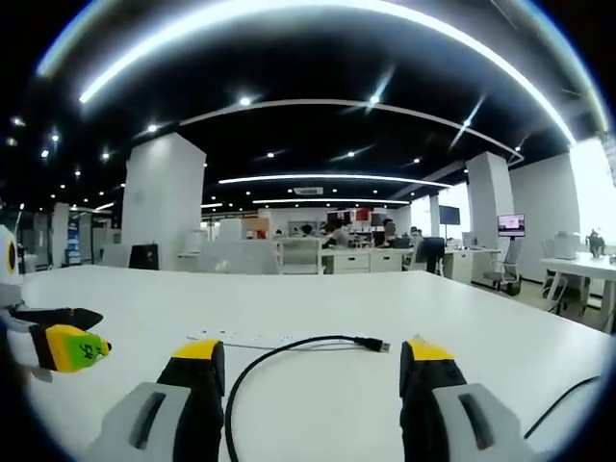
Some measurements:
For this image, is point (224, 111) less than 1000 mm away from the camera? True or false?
False.
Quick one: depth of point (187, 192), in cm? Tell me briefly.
From the lens, point (187, 192) is about 265.4 cm away.
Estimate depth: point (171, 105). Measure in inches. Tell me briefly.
Point (171, 105) appears at a camera distance of 76.9 in.
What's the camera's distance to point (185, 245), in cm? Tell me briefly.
From where the picture was taken, point (185, 245) is about 265.0 cm away.
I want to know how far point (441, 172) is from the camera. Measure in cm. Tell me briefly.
From the lens, point (441, 172) is about 437.7 cm away.
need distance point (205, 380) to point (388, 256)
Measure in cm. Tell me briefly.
The 3D distance between point (205, 380) and point (388, 256) comes to 234.7 cm.
